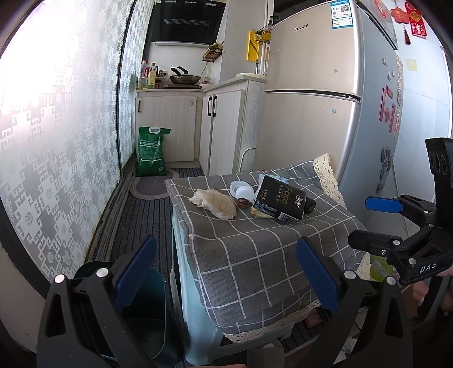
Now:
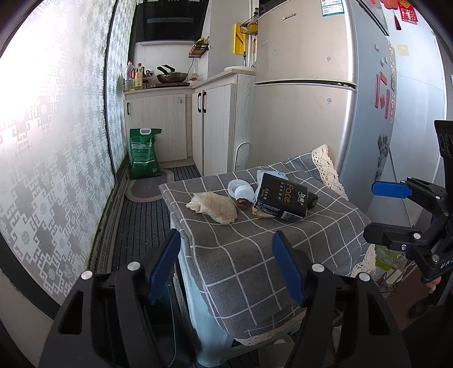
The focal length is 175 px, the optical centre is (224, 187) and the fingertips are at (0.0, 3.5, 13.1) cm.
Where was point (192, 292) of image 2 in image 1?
[187, 281]
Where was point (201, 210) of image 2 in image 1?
[203, 204]
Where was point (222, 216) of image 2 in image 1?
[222, 212]
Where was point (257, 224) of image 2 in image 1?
[255, 223]
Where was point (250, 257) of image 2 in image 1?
[244, 251]
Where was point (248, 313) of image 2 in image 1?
[238, 305]
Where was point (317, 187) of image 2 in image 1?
[316, 194]
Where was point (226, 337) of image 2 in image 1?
[215, 333]
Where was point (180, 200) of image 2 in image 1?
[184, 194]
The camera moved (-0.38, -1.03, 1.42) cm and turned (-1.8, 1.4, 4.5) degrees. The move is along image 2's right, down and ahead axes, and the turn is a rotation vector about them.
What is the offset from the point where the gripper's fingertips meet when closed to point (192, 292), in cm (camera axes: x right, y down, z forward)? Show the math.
Match in image 1: (187, 281)
Lens distortion: too large to triangulate
Depth: about 18.6 cm
Right of the camera: about -4.0 cm
Down from the camera: about 13.0 cm
Offset = (right, down, depth) - fingertips = (-4.0, 13.0, 18.6) - (0.0, 3.5, 13.1) = (-4.0, 9.5, 5.5) cm
Between the fingers? no
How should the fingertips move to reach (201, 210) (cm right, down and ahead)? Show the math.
Match in image 1: (203, 204)
Lens distortion: small
Without the rotation = (203, 204) rotated by (1.8, -1.4, -4.5) degrees = (200, 200)
Disparity in y = 200 - 210 = -10 px
Pixels from centre = 200 - 187 = 13 px
Depth = (focal length * move down - pixels from centre * move ahead) / disparity = (175 * (-1.03) - 13 * 1.42) / (-10) = (-180.25 - 18.46) / (-10) = -198.71 / (-10) = 19.9 cm
Right of the camera = (x - centre x) * depth / focal length = (201 - 224) * 19.9 / 175 = -2.6 cm
Down from the camera = (y - centre y) * depth / focal length = (210 - 187) * 19.9 / 175 = 2.6 cm
Offset = (right, down, depth) - fingertips = (-2.6, 2.6, 19.9) - (0.0, 3.5, 13.1) = (-2.6, -0.9, 6.8) cm
Between the fingers? no
